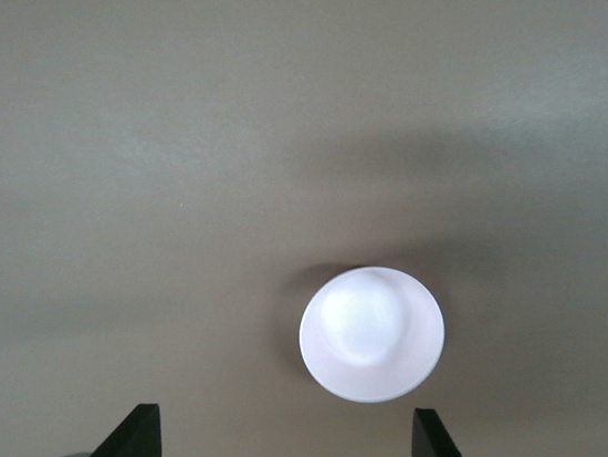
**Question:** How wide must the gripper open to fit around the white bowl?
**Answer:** Roughly 120 millimeters

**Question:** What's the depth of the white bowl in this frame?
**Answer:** Roughly 398 millimeters

